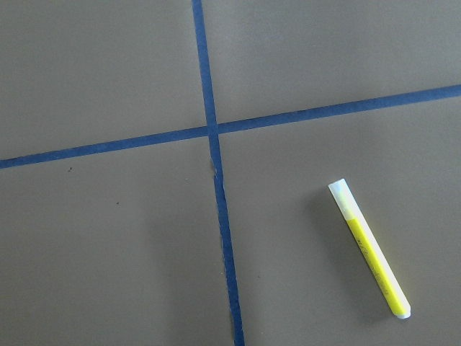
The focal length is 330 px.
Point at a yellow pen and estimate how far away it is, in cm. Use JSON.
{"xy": [397, 302], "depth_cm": 29.1}
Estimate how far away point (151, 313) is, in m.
0.34
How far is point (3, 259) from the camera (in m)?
0.37
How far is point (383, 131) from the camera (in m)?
0.31
